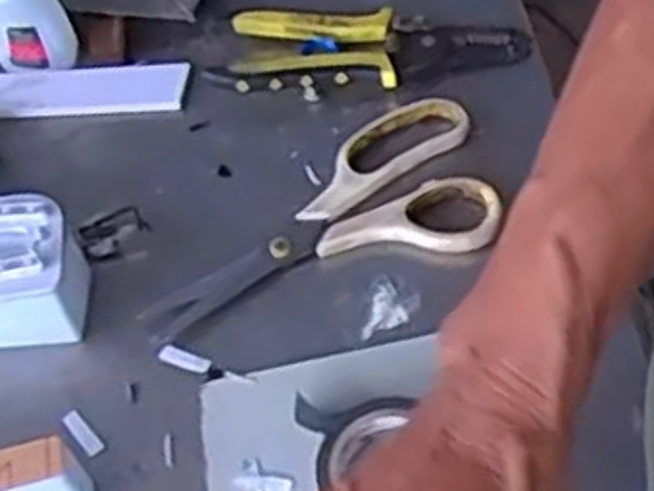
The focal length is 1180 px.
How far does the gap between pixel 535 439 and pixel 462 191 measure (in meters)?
0.245

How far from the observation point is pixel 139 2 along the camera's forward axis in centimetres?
68.2

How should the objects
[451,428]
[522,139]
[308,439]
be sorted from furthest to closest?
[522,139] > [308,439] > [451,428]

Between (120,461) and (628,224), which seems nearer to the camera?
(628,224)

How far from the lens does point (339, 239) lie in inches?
22.64

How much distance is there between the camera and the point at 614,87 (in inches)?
14.74

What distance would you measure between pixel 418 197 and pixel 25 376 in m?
0.201

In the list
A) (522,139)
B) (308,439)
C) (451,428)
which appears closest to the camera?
(451,428)

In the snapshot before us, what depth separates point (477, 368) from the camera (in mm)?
369

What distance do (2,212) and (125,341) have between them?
0.271ft

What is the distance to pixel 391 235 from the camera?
0.576 meters

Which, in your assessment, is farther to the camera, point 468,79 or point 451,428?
point 468,79

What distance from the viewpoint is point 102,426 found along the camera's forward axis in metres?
0.547

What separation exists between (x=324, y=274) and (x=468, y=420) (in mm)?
227

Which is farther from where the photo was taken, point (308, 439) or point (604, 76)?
point (308, 439)

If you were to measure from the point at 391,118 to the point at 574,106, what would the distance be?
0.778ft

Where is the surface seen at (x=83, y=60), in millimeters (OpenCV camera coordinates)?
(-138, -105, 678)

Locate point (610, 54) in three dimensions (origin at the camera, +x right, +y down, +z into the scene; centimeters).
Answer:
(9.4, -6.3, 37.9)

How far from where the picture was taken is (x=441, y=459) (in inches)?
13.73

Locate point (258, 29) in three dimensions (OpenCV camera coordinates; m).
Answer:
(-0.039, -0.121, 0.662)

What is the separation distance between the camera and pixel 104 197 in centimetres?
61.8

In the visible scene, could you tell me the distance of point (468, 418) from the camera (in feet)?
1.173

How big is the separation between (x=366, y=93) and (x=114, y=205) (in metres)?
0.143
